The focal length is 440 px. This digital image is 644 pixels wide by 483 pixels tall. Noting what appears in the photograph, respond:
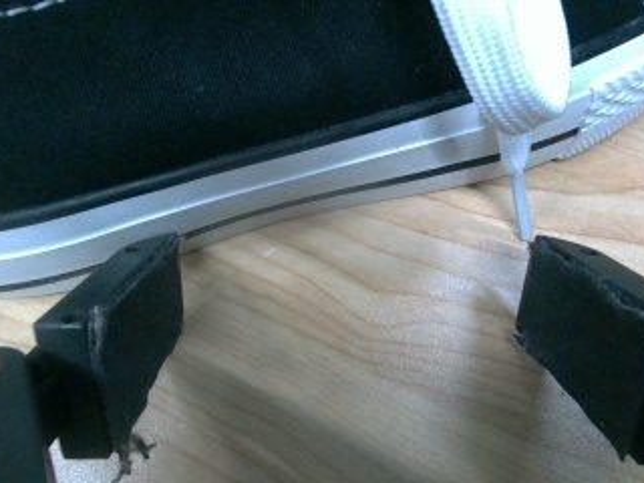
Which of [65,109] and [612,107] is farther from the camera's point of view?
[612,107]

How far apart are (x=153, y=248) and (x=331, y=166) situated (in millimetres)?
40

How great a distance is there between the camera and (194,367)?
9.8cm

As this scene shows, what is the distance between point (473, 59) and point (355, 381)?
0.07 meters

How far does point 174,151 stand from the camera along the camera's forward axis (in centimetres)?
8.1

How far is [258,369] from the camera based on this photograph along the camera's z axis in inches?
3.86

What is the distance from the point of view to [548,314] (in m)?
0.08

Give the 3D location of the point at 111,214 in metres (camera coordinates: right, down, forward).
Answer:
(-0.041, -0.005, 0.084)

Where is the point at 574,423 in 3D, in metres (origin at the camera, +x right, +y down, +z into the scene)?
(0.054, 0.039, 0.094)

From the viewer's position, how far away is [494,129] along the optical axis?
10.2cm

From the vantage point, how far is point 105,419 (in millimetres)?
61

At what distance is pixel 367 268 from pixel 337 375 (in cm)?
2.7

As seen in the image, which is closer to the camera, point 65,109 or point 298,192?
point 65,109

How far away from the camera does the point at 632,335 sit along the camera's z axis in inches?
2.49

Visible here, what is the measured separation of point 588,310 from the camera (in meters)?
0.07

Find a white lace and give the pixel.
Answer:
[504,61]

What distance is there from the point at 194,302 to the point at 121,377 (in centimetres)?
4.1

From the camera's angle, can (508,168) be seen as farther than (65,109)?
Yes
